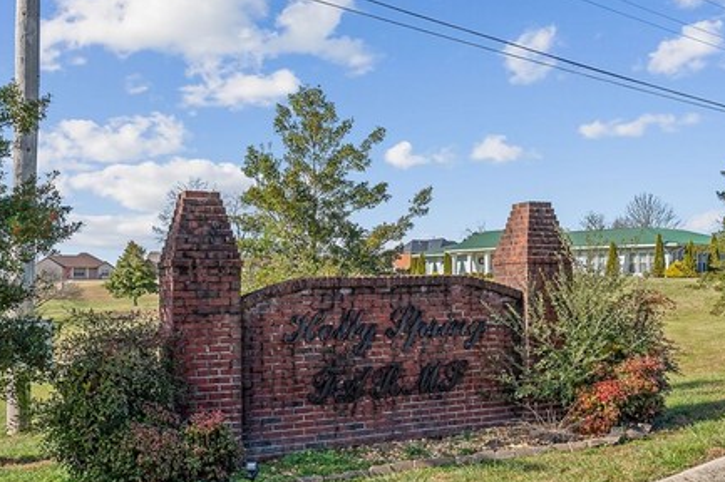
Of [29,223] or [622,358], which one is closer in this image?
[29,223]

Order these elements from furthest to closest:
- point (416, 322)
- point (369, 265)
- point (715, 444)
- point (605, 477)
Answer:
point (369, 265) > point (416, 322) > point (715, 444) > point (605, 477)

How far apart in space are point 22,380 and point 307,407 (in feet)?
10.0

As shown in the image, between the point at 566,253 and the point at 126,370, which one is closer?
the point at 126,370

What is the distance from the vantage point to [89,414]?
282 inches

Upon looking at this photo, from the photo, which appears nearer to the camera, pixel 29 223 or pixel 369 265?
pixel 29 223

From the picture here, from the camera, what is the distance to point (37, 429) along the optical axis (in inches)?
296

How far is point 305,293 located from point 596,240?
440cm

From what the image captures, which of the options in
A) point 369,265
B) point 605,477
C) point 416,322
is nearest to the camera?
point 605,477

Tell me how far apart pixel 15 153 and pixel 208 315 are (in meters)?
5.70

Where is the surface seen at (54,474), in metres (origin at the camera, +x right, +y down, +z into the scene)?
(-3.57, 2.71, 8.74)

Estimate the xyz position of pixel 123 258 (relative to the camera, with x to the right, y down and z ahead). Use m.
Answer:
(-15.51, 1.15, 49.46)

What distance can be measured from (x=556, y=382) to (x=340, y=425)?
293 cm

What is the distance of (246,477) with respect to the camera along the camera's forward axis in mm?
7380

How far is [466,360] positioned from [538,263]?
5.59 ft

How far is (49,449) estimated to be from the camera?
24.8 feet

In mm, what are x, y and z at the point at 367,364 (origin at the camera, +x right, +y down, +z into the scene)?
(59, 1473, 9150)

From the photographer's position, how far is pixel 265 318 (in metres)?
8.56

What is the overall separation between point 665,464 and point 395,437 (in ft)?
10.6

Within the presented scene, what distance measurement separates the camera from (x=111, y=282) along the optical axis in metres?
47.9

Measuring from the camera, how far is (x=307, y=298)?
884cm

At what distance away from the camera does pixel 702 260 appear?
196 feet

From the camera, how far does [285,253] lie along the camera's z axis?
1848 cm
